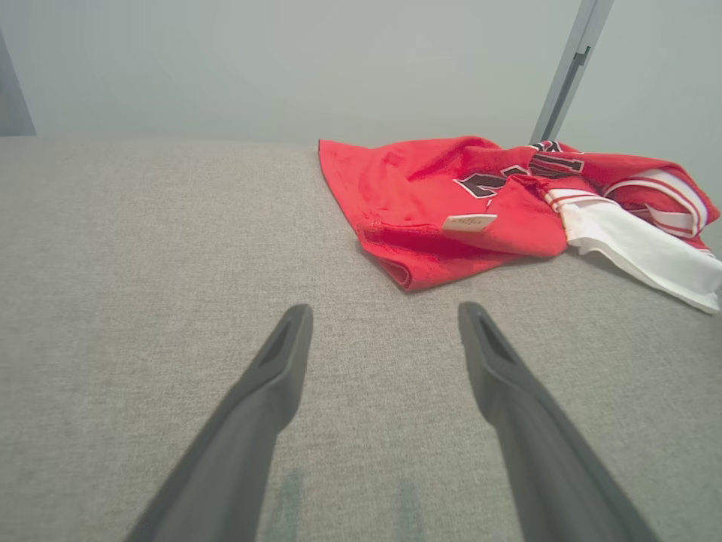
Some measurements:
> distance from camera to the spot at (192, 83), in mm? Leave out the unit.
633
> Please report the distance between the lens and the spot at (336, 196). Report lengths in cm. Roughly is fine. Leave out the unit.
31
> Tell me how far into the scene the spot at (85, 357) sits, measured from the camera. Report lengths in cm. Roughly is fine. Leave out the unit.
18
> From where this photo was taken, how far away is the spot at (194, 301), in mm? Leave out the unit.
206
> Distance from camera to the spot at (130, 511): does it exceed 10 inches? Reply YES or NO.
NO.
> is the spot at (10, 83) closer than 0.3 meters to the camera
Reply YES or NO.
NO.
